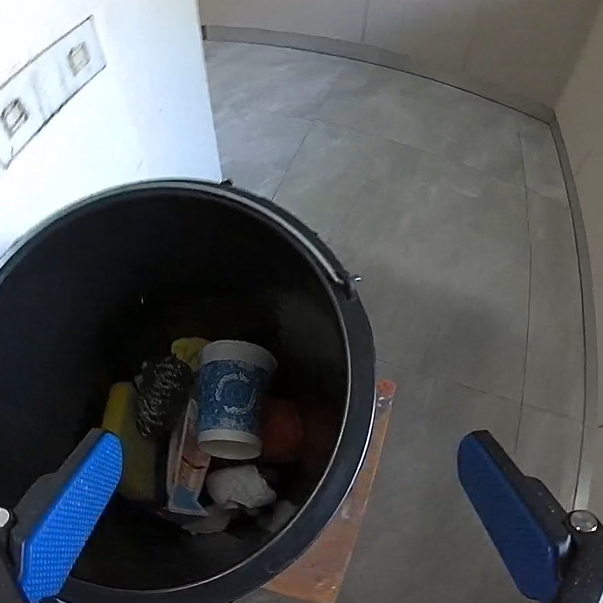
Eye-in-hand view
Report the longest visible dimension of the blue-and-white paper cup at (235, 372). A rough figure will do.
Around 103 millimetres, longest side.
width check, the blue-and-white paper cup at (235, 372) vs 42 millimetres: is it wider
Yes
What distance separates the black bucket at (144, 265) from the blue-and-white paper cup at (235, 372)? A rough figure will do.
Roughly 116 millimetres in a straight line.
